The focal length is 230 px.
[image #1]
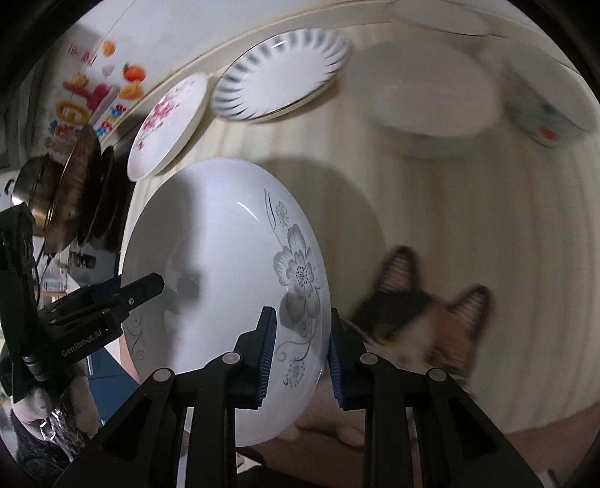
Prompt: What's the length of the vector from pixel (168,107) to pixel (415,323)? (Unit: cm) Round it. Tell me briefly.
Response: The estimated distance from pixel (415,323) to pixel (168,107) is 51 centimeters.

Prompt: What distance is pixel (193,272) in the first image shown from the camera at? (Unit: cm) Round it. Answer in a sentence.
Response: The distance from the camera to pixel (193,272) in the first image shown is 16 centimeters.

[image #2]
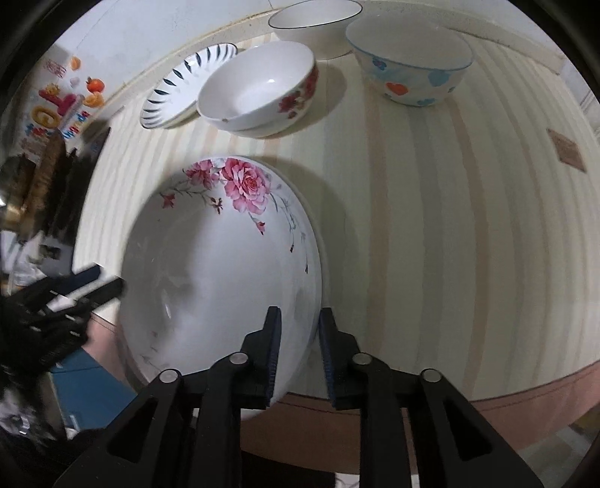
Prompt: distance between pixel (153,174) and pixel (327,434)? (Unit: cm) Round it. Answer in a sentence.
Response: A straight line from pixel (153,174) to pixel (327,434) would be 35 centimeters long.

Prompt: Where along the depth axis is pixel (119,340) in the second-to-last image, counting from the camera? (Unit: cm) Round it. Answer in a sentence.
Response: The distance from the camera to pixel (119,340) in the second-to-last image is 30 centimeters.

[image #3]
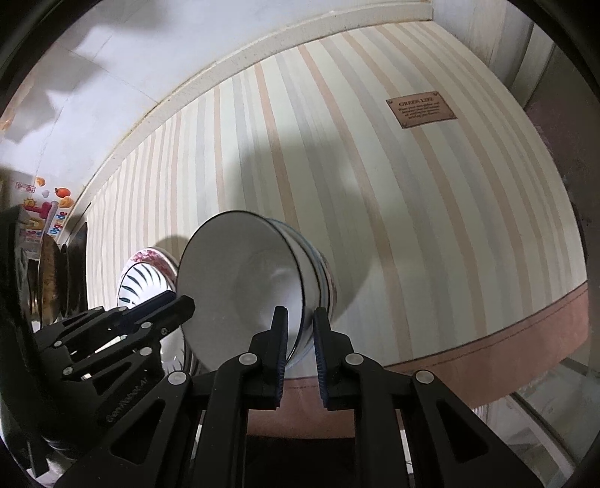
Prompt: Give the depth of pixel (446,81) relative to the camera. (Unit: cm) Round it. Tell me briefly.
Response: The depth of pixel (446,81) is 19 centimeters.

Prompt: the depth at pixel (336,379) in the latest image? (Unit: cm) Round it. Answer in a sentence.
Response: The z-distance from the camera to pixel (336,379) in the latest image is 7 centimeters.

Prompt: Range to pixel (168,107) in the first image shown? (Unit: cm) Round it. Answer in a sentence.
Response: The camera depth at pixel (168,107) in the first image shown is 33 centimeters.

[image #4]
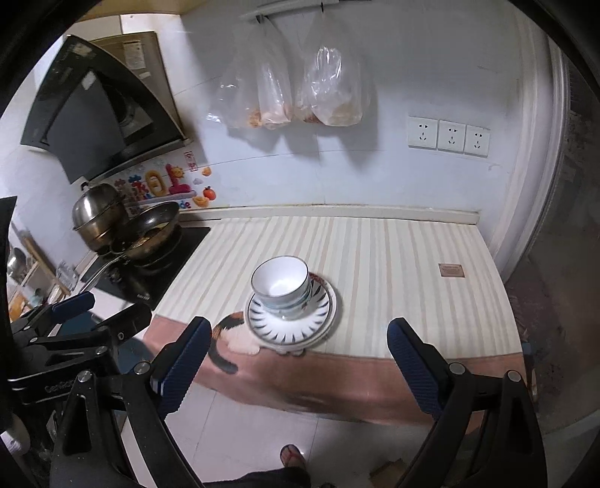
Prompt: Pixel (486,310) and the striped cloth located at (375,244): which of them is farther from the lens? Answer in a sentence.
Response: Comparing pixel (486,310) with the striped cloth located at (375,244), the object at greater depth is the striped cloth located at (375,244).

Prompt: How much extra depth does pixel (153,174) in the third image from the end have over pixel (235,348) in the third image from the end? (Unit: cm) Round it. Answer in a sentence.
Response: From the camera, pixel (153,174) in the third image from the end is more distant than pixel (235,348) in the third image from the end by 9 centimeters.

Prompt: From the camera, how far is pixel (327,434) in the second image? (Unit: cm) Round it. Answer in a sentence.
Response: Along the camera's viewing axis, pixel (327,434) in the second image is 15 centimeters out.

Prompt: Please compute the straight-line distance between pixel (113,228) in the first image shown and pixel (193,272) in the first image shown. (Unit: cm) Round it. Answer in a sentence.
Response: The vector from pixel (113,228) in the first image shown to pixel (193,272) in the first image shown has a length of 36 centimeters.

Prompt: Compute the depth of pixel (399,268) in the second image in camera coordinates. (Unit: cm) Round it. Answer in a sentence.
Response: The z-distance from the camera to pixel (399,268) in the second image is 16 centimeters.

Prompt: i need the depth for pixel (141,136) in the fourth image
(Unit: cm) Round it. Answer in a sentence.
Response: The distance between the lens and pixel (141,136) in the fourth image is 61 centimeters.

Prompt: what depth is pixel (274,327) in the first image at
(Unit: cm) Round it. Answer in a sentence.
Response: The distance from the camera to pixel (274,327) in the first image is 10 centimeters.

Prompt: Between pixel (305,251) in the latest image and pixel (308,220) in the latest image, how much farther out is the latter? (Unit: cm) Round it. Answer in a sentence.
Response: The extra depth of pixel (308,220) in the latest image over pixel (305,251) in the latest image is 11 centimeters.

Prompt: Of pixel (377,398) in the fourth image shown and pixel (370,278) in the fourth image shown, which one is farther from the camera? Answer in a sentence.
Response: Ranking pixel (370,278) in the fourth image shown and pixel (377,398) in the fourth image shown by depth, the farther comes out as pixel (370,278) in the fourth image shown.

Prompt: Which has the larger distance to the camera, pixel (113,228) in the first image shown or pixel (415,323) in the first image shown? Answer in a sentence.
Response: Of pixel (113,228) in the first image shown and pixel (415,323) in the first image shown, the more distant from the viewpoint is pixel (113,228) in the first image shown.

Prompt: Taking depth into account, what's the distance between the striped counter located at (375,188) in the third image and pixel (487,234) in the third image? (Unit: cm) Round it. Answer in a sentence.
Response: Measured point to point, the striped counter located at (375,188) in the third image and pixel (487,234) in the third image are 13 centimeters apart.

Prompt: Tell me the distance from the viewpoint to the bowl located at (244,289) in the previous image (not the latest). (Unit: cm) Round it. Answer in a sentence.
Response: The bowl located at (244,289) in the previous image (not the latest) lies at roughly 18 centimeters from the camera.

